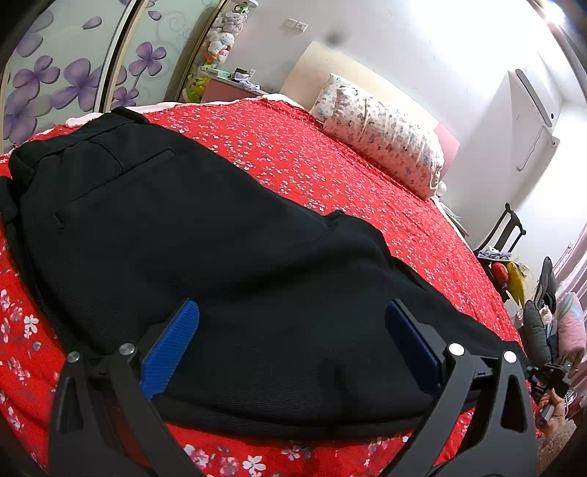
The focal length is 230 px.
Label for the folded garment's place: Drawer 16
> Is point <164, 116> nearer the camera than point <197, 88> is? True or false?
true
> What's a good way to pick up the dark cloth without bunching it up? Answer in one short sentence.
Pinch it by an edge and lift slowly so it stays flat.
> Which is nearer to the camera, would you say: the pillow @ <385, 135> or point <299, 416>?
Of the pillow @ <385, 135> and point <299, 416>, the lower depth value goes to point <299, 416>.
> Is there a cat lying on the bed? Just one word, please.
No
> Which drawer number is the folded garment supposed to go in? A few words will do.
Drawer 16
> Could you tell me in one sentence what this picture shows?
A bedroom seen from a gripper's camera, with a black garment spread over a red floral bedspread, a patterned pillow near the headboard, and a chair and other belongings off to the right.
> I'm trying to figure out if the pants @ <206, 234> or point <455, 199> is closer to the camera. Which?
In this photo, of the pants @ <206, 234> and point <455, 199>, the one closer to the camera is the pants @ <206, 234>.
